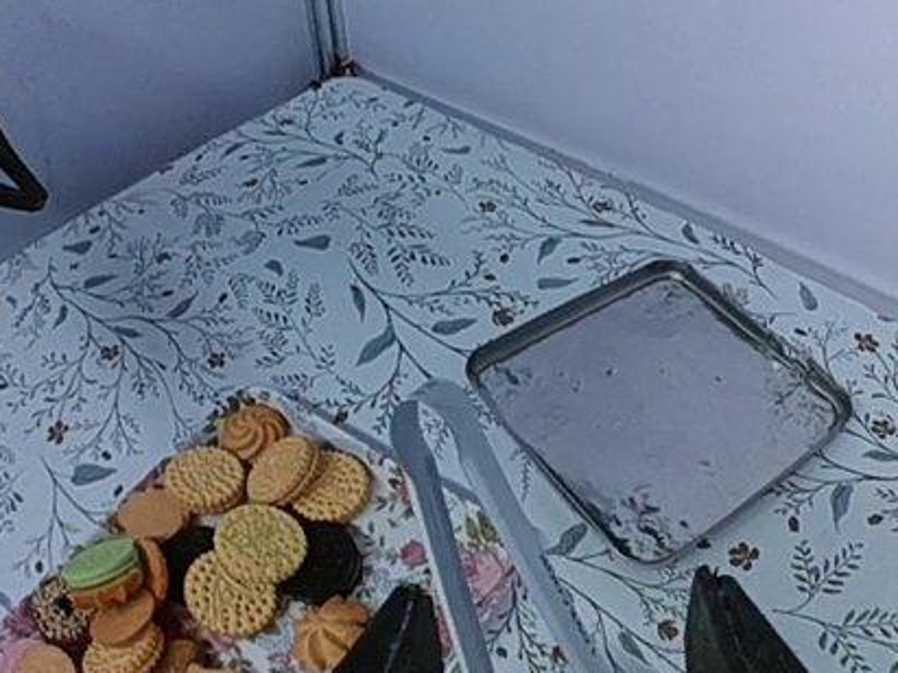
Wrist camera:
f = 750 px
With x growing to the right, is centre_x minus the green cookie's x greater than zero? yes
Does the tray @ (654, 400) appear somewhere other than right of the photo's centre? no
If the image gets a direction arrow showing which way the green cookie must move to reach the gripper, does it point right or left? right
